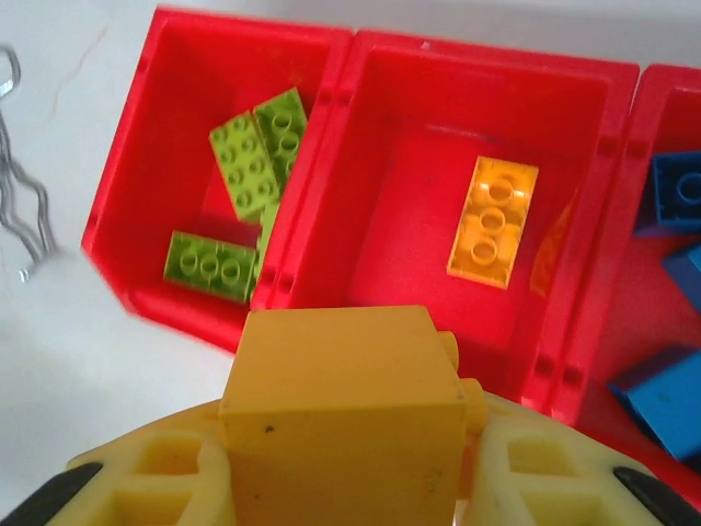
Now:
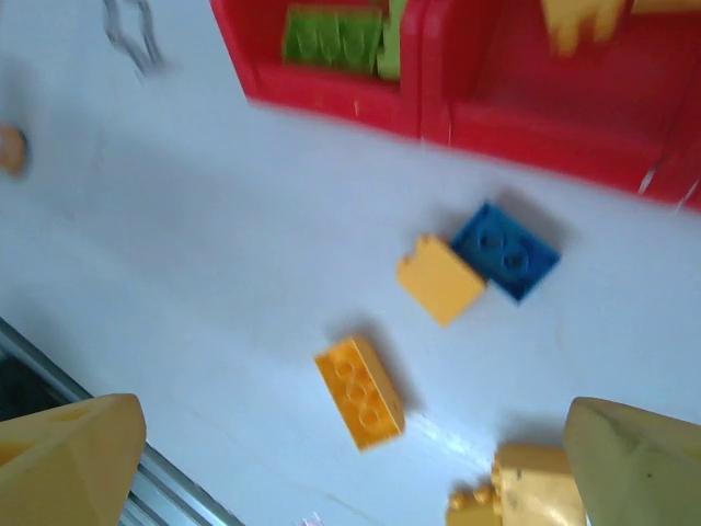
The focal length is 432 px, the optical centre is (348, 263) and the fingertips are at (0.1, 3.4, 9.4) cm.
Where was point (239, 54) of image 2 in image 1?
[114, 281]
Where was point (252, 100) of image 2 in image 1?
[131, 313]
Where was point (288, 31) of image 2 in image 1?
[170, 254]
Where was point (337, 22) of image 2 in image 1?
[217, 254]
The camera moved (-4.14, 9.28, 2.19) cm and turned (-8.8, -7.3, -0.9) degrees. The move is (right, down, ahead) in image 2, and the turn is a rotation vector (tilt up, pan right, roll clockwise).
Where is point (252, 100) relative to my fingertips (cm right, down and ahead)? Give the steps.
Match in image 1: (131, 313)
Lens distortion: small
Without the rotation = (131, 313) rotated by (8.8, 7.3, 0.9) degrees = (197, 243)
Shift in y = 243 - 100 = 143 px
Pixels from centre = 243 - 263 = -20 px
Depth = (focal length · move down - pixels from centre · move ahead) / shift = (432 · 9.28 - (-20) · 2.19) / 143 = (4008.96 - (-43.8)) / 143 = 4052.76 / 143 = 28.3 cm
Right of the camera = (x - centre x) · depth / focal length = (252 - 348) · 28.3 / 432 = -6.3 cm
Down from the camera = (y - centre y) · depth / focal length = (100 - 263) · 28.3 / 432 = -10.7 cm
From the fingertips = (right, down, depth) - fingertips = (-6.3, -10.7, 28.3) - (0.1, 3.4, 9.4) = (-6.4, -14.1, 18.9) cm
Between the fingers? no
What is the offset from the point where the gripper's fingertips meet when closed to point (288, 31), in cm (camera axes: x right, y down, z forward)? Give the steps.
Match in image 1: (170, 254)
Lens distortion: small
Without the rotation = (170, 254) rotated by (8.8, 7.3, 0.9) degrees = (230, 186)
Shift in y = 186 - 31 = 155 px
Pixels from centre = 186 - 263 = -77 px
Depth = (focal length · move down - pixels from centre · move ahead) / shift = (432 · 9.28 - (-77) · 2.19) / 155 = (4008.96 - (-168.63)) / 155 = 4177.59 / 155 = 27.0 cm
Right of the camera = (x - centre x) · depth / focal length = (288 - 348) · 27.0 / 432 = -3.8 cm
Down from the camera = (y - centre y) · depth / focal length = (31 - 263) · 27.0 / 432 = -14.5 cm
From the fingertips = (right, down, depth) - fingertips = (-3.8, -14.5, 27.0) - (0.1, 3.4, 9.4) = (-3.9, -17.9, 17.6) cm
Between the fingers? no
